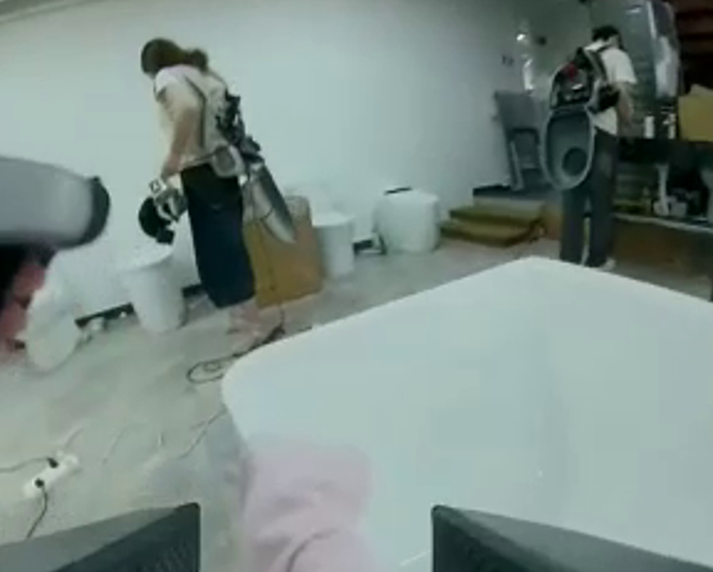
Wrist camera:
Nearer to camera: the spot at [1, 516], or the spot at [394, 342]?
the spot at [394, 342]

What's the z-distance of the spot at [189, 330] from the camera? A rough figure will do. Spell it out.
two hundred fourteen centimetres

Ranking the spot at [189, 399] and the spot at [216, 11] by distance from the camera, which comes out farther?
the spot at [216, 11]

Work out whether the spot at [70, 102] or the spot at [639, 486] is the more distant one.
the spot at [70, 102]

Determine the distance from the spot at [1, 516] to the spot at [639, 486]. A rough figure will do. Spell it out.
one hundred seventy-seven centimetres

What distance is there between the spot at [394, 342] and the spot at [70, 102]? A rough figure will do. Spell it out.
two hundred ninety-six centimetres

